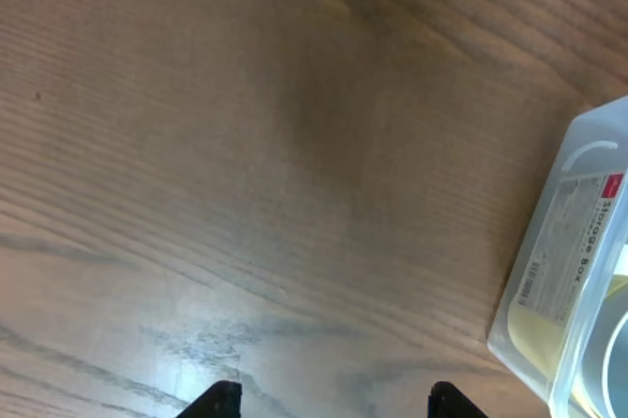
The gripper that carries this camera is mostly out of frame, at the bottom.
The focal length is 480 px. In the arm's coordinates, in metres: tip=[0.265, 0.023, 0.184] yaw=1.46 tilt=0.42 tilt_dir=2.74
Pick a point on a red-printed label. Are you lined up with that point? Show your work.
Red-printed label: pixel (614, 179)
Going straight down, the gripper lands at: (282, 279)
Error right in the image ≈ 0.147 m
Error up in the image ≈ 0.058 m
Image right, in the arm's axes = (cos(yaw), sin(yaw)) = (cos(1.46), sin(1.46)) = (0.111, 0.994)
Image up, in the arm's axes = (-sin(yaw), cos(yaw)) = (-0.994, 0.111)
Move = error right · image right + error up · image up = 0.147 · (0.111, 0.994) + 0.058 · (-0.994, 0.111) = (-0.041, 0.153) m
Target = tip + move = (0.265, 0.023) + (-0.041, 0.153) = (0.224, 0.176) m
Distance to move = √((-0.041)² + 0.153²) = 0.158 m
Lined up (within 0.02 m)? 0.158 ≥ 0.02, so no
